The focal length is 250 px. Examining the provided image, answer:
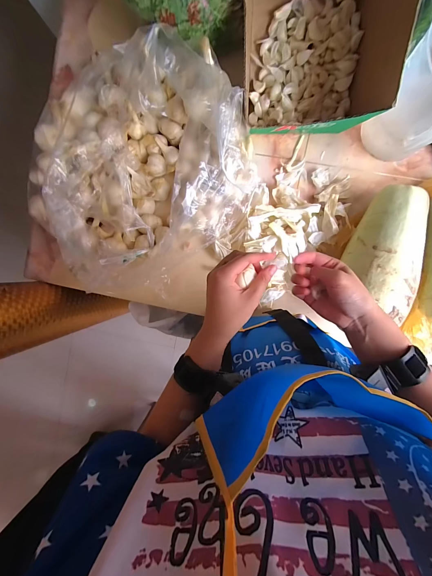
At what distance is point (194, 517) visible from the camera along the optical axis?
181 millimetres

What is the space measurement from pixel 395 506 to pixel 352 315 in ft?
0.633

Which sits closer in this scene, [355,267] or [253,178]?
[355,267]

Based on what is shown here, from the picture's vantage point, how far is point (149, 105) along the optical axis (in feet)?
1.516

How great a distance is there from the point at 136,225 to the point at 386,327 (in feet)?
1.532

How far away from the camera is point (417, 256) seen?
443 mm

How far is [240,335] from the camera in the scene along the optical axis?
445mm

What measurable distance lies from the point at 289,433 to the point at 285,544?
0.235 feet

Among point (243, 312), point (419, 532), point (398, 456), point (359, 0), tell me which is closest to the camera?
point (419, 532)

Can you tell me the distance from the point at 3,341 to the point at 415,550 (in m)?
0.622

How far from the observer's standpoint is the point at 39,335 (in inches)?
22.45

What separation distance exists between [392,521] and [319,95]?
64.5 centimetres

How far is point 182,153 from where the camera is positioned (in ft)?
1.736

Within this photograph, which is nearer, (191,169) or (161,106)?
(161,106)

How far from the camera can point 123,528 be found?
7.14 inches

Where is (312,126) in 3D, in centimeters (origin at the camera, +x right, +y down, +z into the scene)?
(18.8, -31.4, 48.0)

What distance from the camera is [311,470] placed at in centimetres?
19.3

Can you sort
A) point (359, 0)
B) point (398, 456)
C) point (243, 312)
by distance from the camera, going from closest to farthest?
point (398, 456) < point (243, 312) < point (359, 0)

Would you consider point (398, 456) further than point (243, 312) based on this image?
No

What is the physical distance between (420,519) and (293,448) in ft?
0.274

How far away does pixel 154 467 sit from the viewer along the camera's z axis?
0.222 m

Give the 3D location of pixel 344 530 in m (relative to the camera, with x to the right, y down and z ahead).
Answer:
(0.083, 0.158, 0.161)

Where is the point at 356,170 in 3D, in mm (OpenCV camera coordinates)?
(314, -262, 555)
